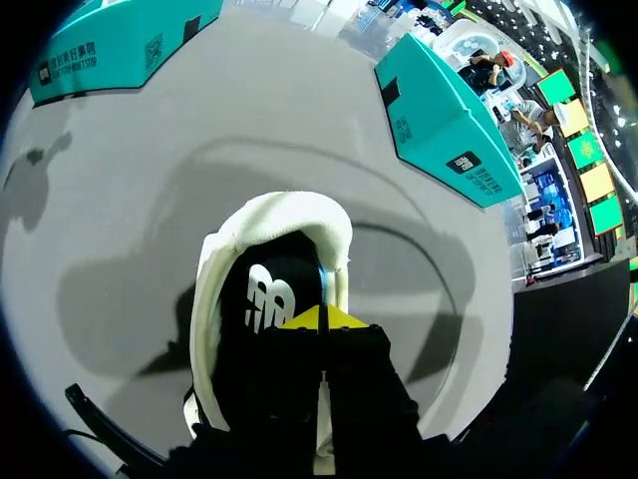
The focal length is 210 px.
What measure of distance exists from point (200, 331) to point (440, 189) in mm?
411

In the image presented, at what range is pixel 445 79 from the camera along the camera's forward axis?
21.3 centimetres

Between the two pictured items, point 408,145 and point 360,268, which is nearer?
point 360,268

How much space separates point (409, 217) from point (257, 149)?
0.219 metres

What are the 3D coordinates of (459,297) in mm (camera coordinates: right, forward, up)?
(240, 306, -121)

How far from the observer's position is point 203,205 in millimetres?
167

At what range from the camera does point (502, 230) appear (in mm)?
537

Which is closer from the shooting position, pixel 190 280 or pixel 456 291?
pixel 190 280

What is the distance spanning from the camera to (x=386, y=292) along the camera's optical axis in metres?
0.232

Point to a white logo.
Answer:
(265, 299)

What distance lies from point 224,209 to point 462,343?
1.410ft

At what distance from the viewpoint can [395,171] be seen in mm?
299

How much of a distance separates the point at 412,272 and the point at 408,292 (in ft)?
0.092

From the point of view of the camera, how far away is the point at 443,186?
0.363m

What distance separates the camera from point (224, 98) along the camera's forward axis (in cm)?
20.2

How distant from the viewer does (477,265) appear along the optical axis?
366 mm

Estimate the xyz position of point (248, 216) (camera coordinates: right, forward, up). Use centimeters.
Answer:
(-3.7, 10.0, 0.7)

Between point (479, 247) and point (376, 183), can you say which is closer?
point (376, 183)
